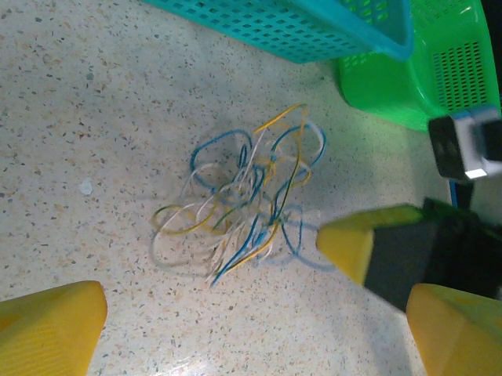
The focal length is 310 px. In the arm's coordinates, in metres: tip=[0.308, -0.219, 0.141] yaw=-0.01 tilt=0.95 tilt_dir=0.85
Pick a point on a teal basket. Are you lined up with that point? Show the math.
Teal basket: at (299, 30)
Where the gripper would land if lowered vertically: (116, 272)
Offset right in the picture ≈ 0.101 m
Offset up in the picture ≈ 0.184 m
Picture right, in the arm's axes = (cos(yaw), sin(yaw)) = (cos(-0.01), sin(-0.01)) = (1.000, -0.010)
Picture up, in the arm's axes = (-sin(yaw), cos(yaw)) = (0.010, 1.000)
Move = offset right × picture right + offset up × picture up = 0.101 × (1.000, -0.010) + 0.184 × (0.010, 1.000) = (0.103, 0.183) m
New position = tip + move = (0.308, -0.219) + (0.103, 0.183) = (0.411, -0.036) m
Distance to move = √(0.103² + 0.183²) = 0.210 m
Lined up (within 0.02 m)? 0.210 ≥ 0.02, so no
